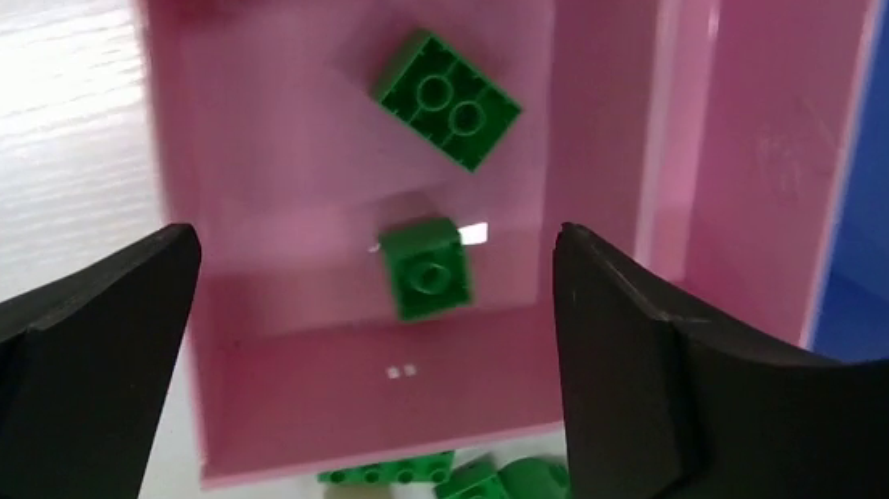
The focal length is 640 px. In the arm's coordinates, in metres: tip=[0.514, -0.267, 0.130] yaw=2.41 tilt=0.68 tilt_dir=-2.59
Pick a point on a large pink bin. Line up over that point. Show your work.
Large pink bin: pixel (268, 375)
Going straight down, the gripper lands at: (306, 153)
Gap right in the picture: about -0.019 m
Gap up in the picture: about -0.084 m
Picture right, in the arm's axes = (cos(yaw), sin(yaw)) = (cos(2.41), sin(2.41)) = (-0.744, 0.668)
Picture up, in the arm's axes = (-sin(yaw), cos(yaw)) = (-0.668, -0.744)
Move = gap right * picture right + gap up * picture up = -0.019 * (-0.744, 0.668) + (-0.084) * (-0.668, -0.744) = (0.070, 0.050) m
Target = tip + move = (0.514, -0.267) + (0.070, 0.050) = (0.584, -0.217) m
Length of the move = sqrt(0.070^2 + 0.050^2) = 0.086 m
Already lined up (within 0.02 m)? 0.086 >= 0.02, so no
